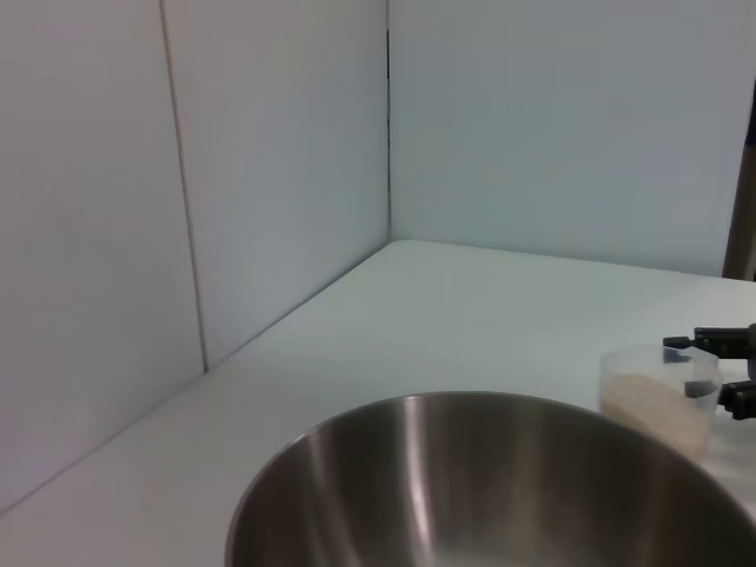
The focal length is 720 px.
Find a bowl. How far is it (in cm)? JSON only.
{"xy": [431, 478], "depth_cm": 41.5}
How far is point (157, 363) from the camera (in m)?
0.568
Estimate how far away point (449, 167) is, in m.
0.888
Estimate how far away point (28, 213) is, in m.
0.443
